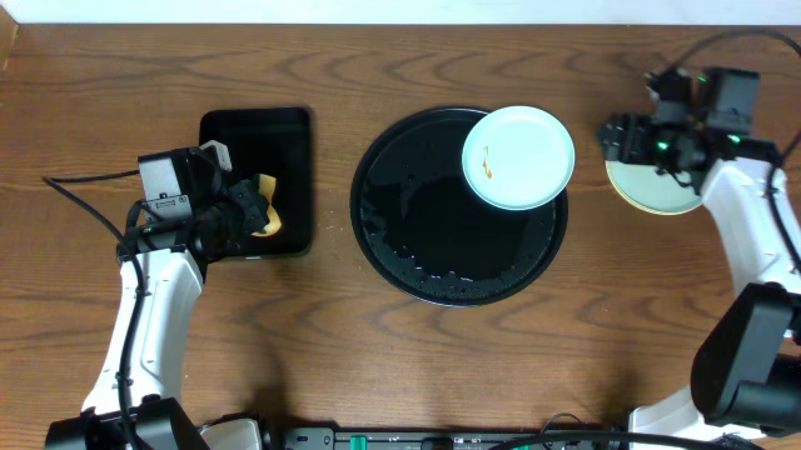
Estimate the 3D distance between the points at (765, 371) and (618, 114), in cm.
41.0
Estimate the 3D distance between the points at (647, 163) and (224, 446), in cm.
62.6
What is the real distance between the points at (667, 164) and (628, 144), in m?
0.06
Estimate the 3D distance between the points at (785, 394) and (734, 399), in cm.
3.9
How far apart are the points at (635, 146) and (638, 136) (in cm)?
1.4
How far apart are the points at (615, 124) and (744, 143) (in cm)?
19.4
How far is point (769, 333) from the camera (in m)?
0.44
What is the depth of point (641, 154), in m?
0.76
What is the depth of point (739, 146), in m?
0.59
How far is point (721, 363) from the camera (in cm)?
46.9
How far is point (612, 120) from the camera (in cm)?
77.8
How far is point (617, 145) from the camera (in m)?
0.77
